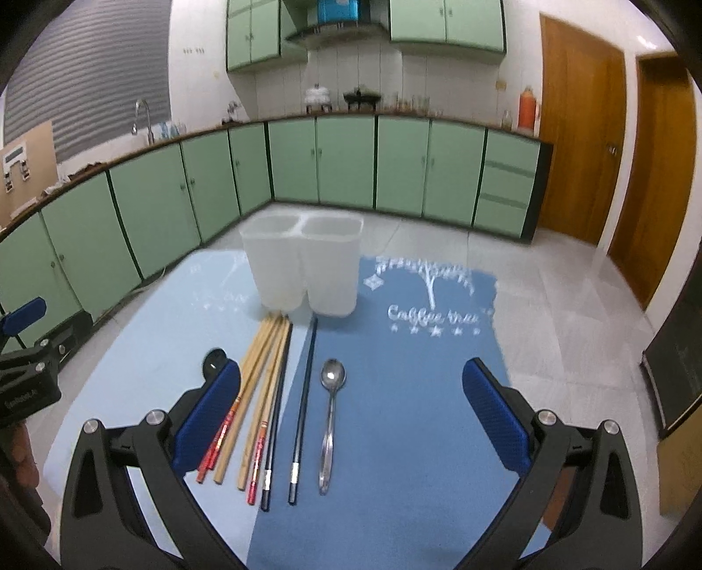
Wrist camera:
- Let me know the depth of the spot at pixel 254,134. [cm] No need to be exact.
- 179 centimetres
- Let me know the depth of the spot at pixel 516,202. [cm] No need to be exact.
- 151 centimetres
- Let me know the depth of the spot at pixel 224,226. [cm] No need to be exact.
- 177 centimetres
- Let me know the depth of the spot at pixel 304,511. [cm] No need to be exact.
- 17 centimetres
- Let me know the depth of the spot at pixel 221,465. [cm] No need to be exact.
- 19 centimetres
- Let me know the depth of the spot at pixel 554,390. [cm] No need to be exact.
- 76 centimetres
